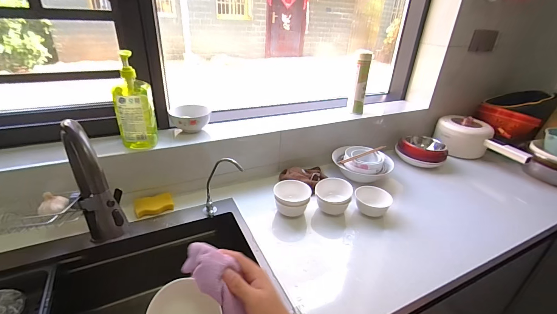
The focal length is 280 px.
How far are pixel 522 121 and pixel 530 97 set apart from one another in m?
0.121

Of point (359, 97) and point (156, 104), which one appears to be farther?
point (359, 97)

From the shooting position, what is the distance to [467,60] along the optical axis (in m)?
1.384

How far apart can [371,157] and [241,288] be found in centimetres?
84.2

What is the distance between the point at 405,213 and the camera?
1.827 meters

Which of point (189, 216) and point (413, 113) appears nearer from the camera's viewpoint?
point (189, 216)

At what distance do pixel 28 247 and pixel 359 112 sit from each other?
47.50 inches

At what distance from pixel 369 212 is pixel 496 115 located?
119.3 cm

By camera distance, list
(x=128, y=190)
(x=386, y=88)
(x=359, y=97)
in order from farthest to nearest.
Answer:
(x=386, y=88)
(x=359, y=97)
(x=128, y=190)

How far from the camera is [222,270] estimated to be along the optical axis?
39.6 cm

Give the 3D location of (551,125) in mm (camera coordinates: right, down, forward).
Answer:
(1572, -181, 1629)

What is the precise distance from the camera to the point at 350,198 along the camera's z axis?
0.896 meters

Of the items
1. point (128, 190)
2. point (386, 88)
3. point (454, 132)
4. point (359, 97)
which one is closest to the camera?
point (128, 190)

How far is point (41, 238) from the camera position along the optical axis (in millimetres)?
755

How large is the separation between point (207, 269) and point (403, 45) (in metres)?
1.489

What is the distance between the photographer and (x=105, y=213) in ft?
1.748

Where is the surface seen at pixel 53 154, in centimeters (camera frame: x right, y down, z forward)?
(-68.0, -0.7, 85.4)

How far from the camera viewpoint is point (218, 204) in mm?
921

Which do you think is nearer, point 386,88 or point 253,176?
point 253,176

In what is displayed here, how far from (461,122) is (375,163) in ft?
2.335

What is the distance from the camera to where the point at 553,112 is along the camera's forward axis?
5.214 ft

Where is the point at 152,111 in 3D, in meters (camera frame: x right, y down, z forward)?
(-0.364, -0.132, 0.815)

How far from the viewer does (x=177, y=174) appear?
88.6 cm
